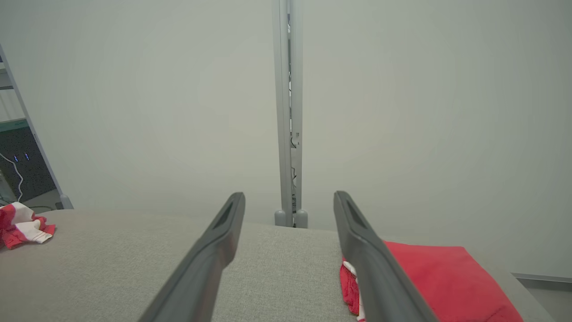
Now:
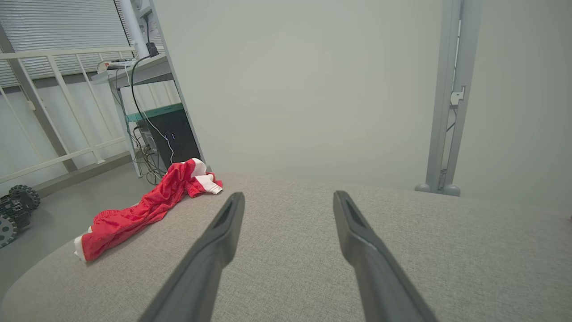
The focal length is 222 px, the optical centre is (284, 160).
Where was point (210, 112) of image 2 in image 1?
[65, 136]
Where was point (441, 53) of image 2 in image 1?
[281, 106]
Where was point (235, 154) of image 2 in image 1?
[99, 185]
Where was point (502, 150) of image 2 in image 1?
[329, 181]
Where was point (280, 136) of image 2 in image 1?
[149, 166]
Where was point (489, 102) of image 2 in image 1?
[317, 146]
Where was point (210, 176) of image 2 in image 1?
[36, 222]
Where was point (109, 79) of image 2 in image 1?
out of view
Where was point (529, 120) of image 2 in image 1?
[343, 160]
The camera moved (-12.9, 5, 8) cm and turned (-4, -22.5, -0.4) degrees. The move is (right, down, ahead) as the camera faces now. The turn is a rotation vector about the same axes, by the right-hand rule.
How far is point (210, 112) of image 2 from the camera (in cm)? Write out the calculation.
In image 1: (65, 136)
Lens distortion: too large to triangulate
Depth ≈ 98.6 cm
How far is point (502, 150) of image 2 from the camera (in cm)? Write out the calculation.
In image 1: (329, 181)
Lens distortion: too large to triangulate
Depth ≈ 51.6 cm
